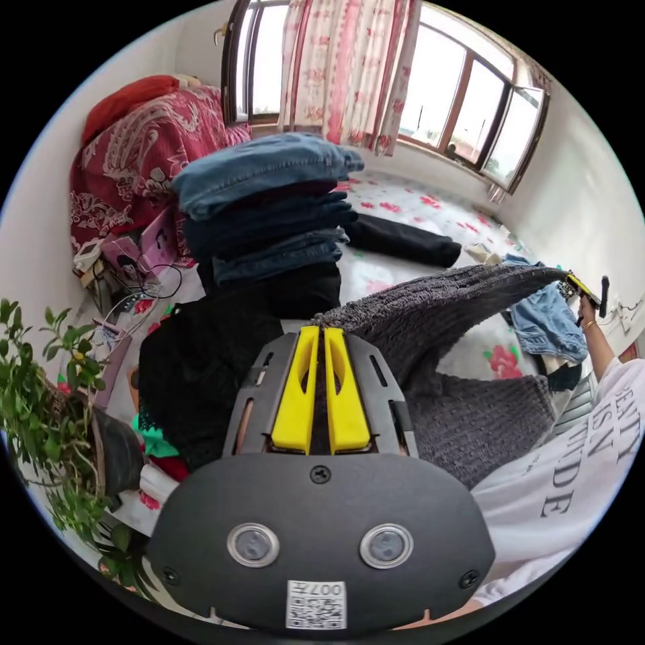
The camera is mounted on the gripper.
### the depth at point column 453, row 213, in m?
About 1.019 m.

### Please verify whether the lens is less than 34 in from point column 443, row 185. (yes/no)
No.

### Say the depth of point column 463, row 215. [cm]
About 105.4 cm.

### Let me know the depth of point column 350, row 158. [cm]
About 26.7 cm.

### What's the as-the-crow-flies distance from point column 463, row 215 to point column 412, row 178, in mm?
About 495 mm.

